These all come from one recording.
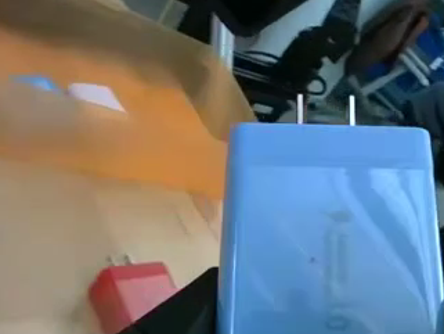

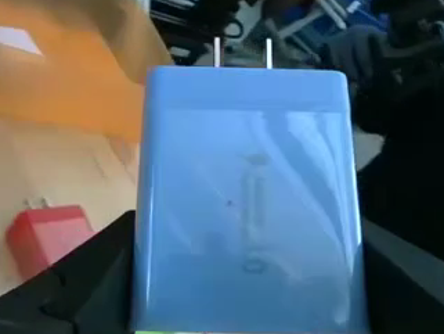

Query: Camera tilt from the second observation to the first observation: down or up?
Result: up
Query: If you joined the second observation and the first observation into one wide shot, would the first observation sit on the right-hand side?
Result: no
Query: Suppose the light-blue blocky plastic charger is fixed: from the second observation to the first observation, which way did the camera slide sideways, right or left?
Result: left
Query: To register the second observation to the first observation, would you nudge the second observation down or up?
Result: down
